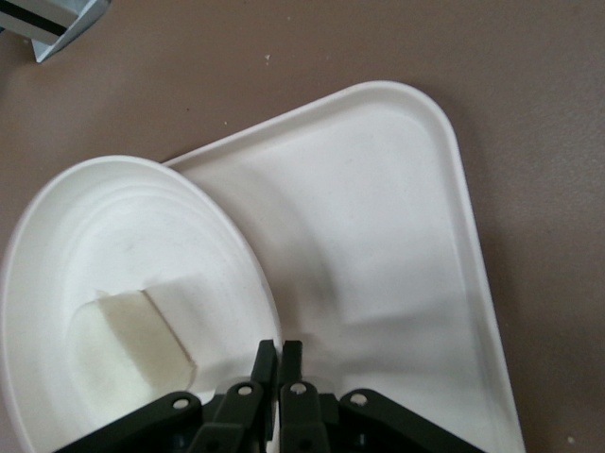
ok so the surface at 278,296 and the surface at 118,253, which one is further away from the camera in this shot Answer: the surface at 118,253
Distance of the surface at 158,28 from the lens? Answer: 8.8 inches
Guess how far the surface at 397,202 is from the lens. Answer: 6.1 inches
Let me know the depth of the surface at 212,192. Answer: 8.0 inches
